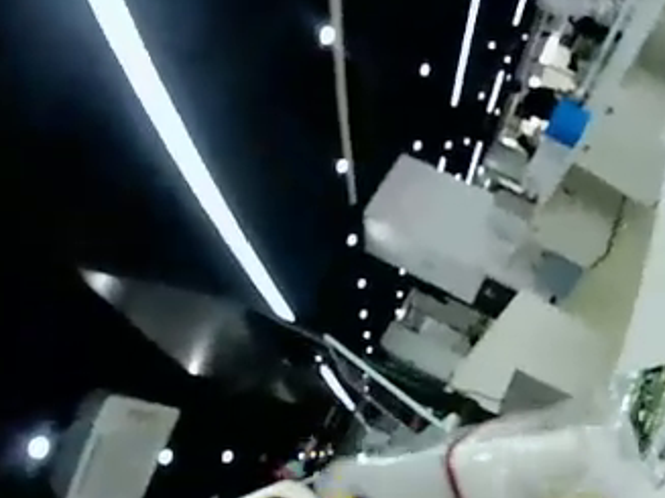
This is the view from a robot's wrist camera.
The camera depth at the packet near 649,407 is 1.2 ft.
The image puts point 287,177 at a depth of 12.0 ft.
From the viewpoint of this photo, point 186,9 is 6.5 ft away.
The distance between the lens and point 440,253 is 15.3 ft.
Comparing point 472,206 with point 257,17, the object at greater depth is point 472,206.
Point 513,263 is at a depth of 14.3 ft.
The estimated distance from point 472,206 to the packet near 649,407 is 15.1 ft.
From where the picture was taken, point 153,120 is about 6.0 ft away.
